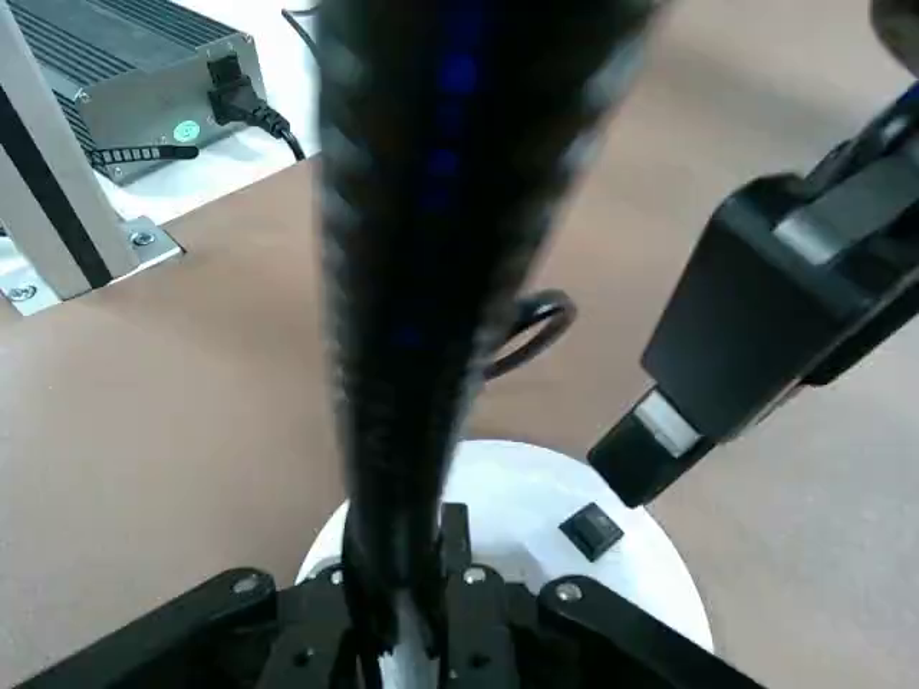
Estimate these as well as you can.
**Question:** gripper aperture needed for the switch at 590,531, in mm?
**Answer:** About 16 millimeters.

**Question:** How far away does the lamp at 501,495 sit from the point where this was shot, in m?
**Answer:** About 0.208 meters.

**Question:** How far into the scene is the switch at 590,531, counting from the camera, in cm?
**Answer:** About 19.9 centimeters.

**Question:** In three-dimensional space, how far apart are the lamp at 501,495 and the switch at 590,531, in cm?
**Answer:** About 3.4 centimeters.

